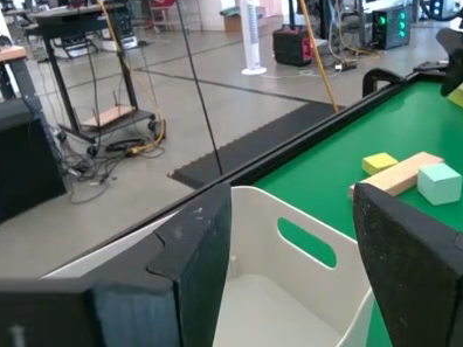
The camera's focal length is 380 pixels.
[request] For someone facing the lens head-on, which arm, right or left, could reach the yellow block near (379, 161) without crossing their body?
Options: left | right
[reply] left
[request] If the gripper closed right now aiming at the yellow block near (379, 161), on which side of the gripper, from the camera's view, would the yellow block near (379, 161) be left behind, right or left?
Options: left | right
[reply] right
